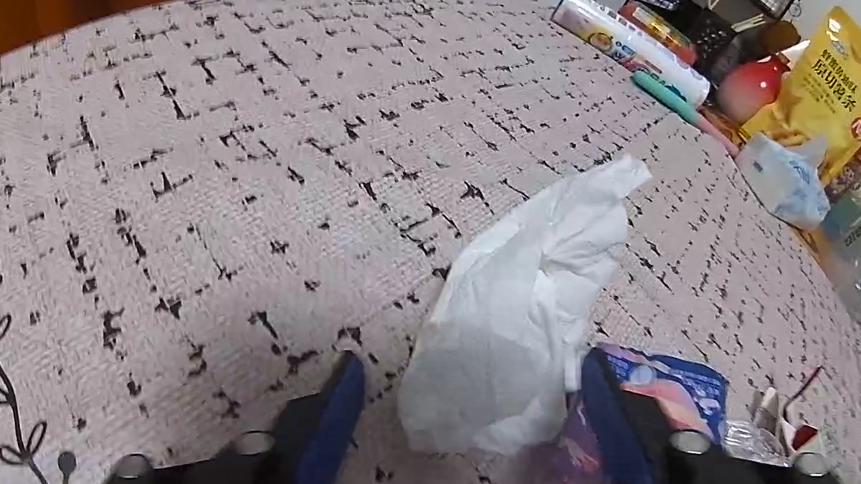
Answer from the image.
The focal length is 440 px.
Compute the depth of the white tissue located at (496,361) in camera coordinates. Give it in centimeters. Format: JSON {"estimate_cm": 11.9}
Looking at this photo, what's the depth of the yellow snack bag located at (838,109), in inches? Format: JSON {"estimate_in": 18.2}
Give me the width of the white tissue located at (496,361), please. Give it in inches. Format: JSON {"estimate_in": 1.9}
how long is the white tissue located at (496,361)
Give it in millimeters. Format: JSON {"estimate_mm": 86}
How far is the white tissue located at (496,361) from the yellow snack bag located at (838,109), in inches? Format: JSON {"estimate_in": 27.0}
